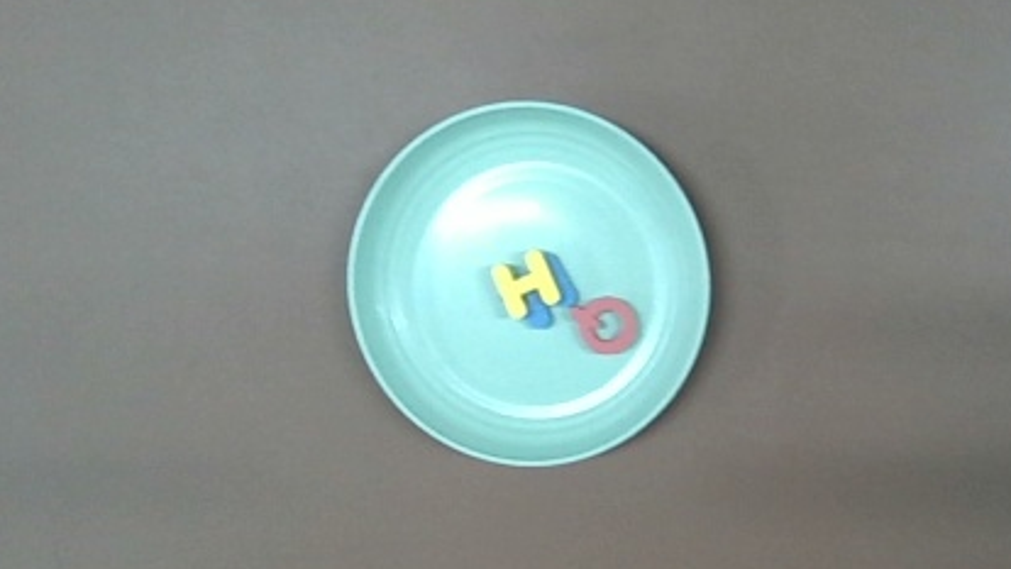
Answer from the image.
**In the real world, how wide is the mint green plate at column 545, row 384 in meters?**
About 0.198 metres

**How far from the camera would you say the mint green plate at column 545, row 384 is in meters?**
About 0.548 metres

